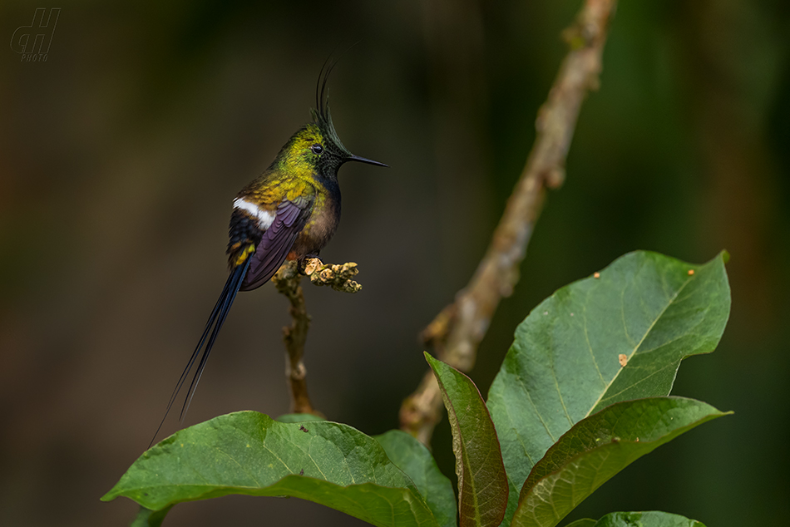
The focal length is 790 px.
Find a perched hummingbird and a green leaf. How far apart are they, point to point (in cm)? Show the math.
Perched hummingbird: at (278, 220), depth ≈ 19.2 cm
Green leaf: at (595, 343), depth ≈ 23.7 cm
Gap across the image ≈ 9.5 cm
Depth gap = 23.7 - 19.2 = 4.5 cm
Distance = sqrt(gap across the image^2 + depth gap^2) = sqrt(9.5^2 + 4.5^2) = 10.5 cm
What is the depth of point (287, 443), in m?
0.198
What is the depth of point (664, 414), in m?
0.180
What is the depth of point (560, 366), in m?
0.232
